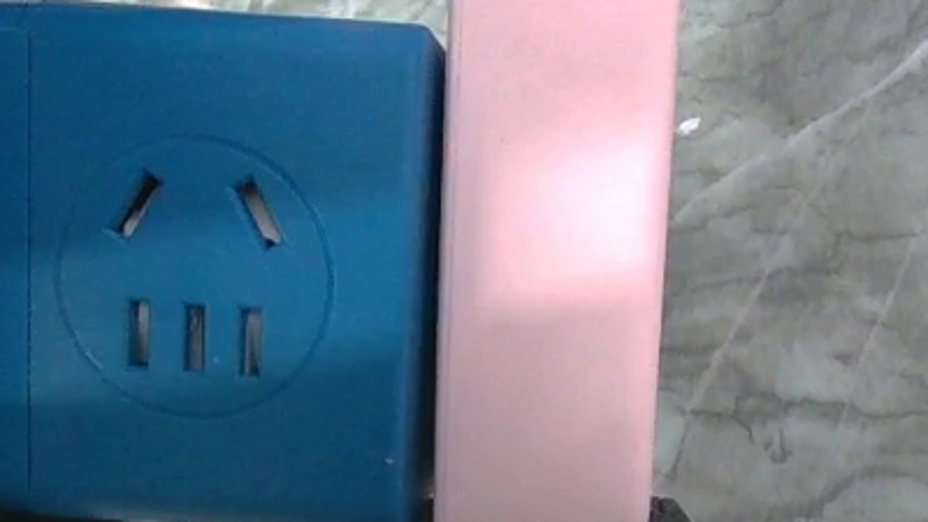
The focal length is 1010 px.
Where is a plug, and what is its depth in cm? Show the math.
Location: (165, 203)
Edge pixels: (142, 519), (176, 10)
Size in pixels = √((176 − 142)² + (519 − 10)²) = 510 px
Real size ≈ 5.6 cm
Depth = focal length × real size / size in pixels = 1010 × 5.6 / 510 = 11.1 cm
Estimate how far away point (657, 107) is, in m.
0.116
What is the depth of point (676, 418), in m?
0.184
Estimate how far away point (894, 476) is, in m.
0.165
